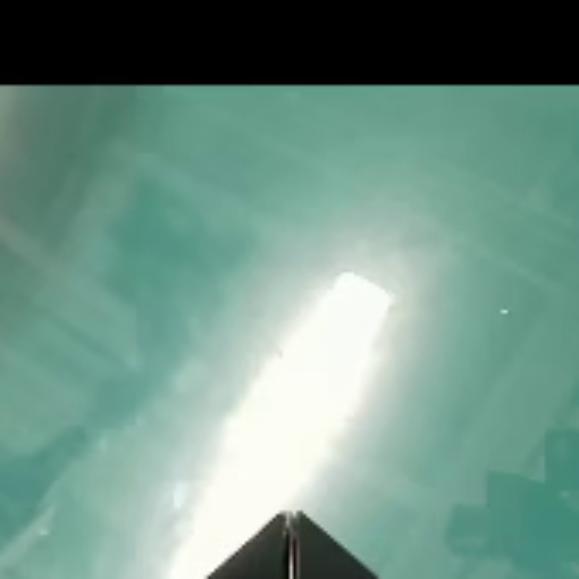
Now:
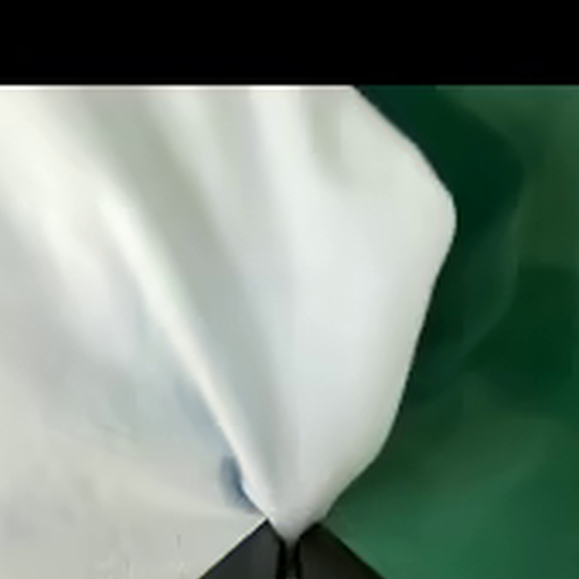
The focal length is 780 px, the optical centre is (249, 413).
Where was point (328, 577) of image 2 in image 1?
on the gripper
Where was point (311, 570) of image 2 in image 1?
on the gripper
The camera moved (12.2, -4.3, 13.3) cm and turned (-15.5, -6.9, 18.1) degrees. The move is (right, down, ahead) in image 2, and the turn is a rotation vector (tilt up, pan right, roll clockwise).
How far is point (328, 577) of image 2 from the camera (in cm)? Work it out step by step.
In image 1: it moves with the camera, so can't triangulate
Depth ≈ 13.2 cm
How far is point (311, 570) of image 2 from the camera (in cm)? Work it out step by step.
In image 1: it moves with the camera, so can't triangulate
Depth ≈ 13.8 cm
